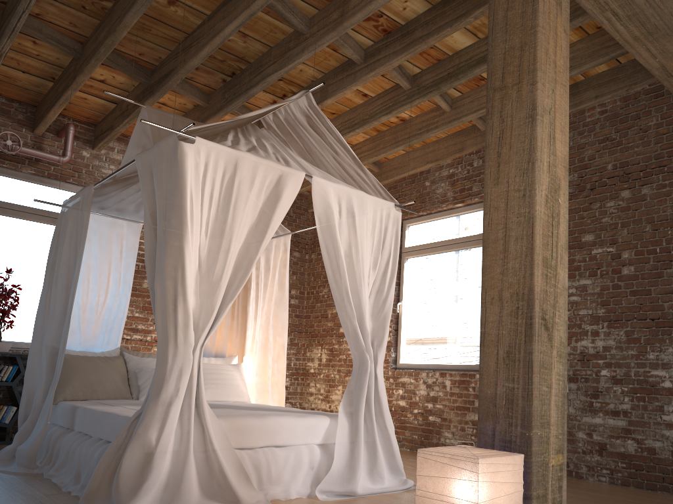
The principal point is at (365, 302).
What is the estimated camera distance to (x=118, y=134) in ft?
19.5

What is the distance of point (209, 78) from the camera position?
538 centimetres

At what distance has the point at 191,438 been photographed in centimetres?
313

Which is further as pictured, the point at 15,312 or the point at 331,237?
the point at 15,312

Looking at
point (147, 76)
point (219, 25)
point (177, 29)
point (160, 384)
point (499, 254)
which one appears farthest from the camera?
point (147, 76)

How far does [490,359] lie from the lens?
2.61 m

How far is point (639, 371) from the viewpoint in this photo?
4678mm

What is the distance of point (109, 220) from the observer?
16.8ft

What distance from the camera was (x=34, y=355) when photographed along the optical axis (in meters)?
4.65

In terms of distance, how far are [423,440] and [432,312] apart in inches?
55.4

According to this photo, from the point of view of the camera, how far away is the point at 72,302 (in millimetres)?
4170

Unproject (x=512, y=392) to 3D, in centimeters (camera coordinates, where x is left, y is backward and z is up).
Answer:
(-64, -251, -39)

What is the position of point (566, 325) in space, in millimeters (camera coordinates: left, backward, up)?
(-924, -2656, -106)

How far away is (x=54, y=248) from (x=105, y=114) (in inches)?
84.2

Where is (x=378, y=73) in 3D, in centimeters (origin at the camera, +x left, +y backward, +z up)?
(-10, -479, 189)

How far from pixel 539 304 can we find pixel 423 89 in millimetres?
3276

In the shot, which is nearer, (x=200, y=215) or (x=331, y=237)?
(x=200, y=215)

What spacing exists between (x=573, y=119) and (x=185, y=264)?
3973mm

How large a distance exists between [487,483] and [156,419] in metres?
1.78

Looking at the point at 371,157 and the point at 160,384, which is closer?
the point at 160,384

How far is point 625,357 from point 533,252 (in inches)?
108

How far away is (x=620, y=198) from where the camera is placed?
4985 mm

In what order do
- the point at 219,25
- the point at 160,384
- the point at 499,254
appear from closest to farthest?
the point at 499,254
the point at 160,384
the point at 219,25
